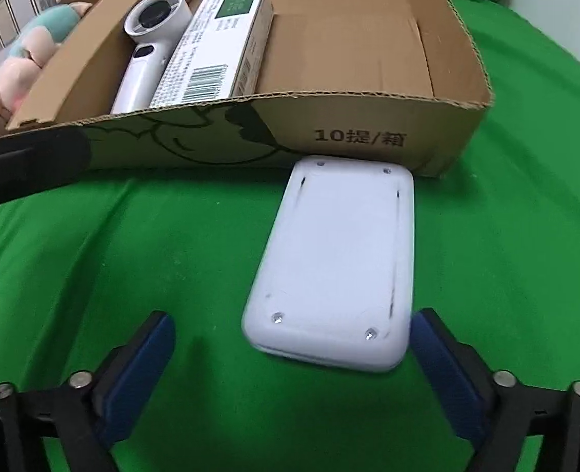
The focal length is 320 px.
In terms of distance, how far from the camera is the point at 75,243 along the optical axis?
188 millimetres

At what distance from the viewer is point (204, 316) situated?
152 mm

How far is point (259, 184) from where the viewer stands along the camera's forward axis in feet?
0.65

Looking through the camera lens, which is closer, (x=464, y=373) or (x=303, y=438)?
(x=464, y=373)

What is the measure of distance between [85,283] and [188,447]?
120 mm

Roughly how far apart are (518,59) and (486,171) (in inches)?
12.14

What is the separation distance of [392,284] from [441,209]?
0.08 metres

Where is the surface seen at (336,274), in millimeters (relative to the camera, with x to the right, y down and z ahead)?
(19, 16, 131)

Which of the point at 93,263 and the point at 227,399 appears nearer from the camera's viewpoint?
the point at 227,399

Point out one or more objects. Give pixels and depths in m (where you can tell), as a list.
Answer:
- green cloth (574, 176)
- white-and-green package (220, 42): 0.199 m
- plush toy (30, 58)
- open cardboard box (445, 37): 0.160 m
- white handheld fan (143, 48): 0.213 m

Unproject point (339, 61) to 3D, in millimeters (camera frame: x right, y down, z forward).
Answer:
(40, -139, 224)

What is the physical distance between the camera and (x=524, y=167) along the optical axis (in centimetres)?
18.6

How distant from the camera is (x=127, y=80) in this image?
0.21 m

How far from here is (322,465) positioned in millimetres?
106

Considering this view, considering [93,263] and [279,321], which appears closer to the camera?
[279,321]

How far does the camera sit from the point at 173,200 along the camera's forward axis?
200 mm

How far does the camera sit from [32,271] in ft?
0.58

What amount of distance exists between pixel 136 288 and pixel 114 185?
0.321ft
